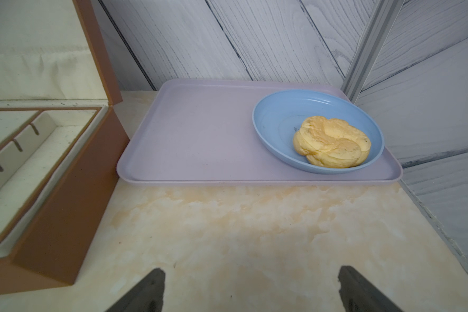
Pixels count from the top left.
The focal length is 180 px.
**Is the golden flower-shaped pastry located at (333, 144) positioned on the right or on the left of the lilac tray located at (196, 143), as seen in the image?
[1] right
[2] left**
1

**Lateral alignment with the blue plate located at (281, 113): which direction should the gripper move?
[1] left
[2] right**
2

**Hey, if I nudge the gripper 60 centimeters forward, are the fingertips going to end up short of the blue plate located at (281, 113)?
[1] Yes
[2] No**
2

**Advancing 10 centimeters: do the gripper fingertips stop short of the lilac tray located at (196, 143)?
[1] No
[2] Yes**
2

